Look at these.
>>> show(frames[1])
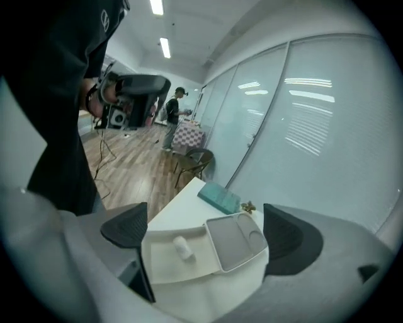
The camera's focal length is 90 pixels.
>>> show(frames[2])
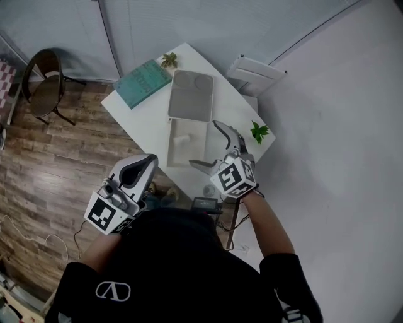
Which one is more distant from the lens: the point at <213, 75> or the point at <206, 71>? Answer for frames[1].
the point at <206, 71>

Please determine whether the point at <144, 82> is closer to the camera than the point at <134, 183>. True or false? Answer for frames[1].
true

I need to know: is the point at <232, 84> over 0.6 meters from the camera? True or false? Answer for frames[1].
true

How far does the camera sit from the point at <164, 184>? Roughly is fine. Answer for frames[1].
1.5 meters

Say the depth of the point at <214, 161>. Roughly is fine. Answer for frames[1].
1.6 meters

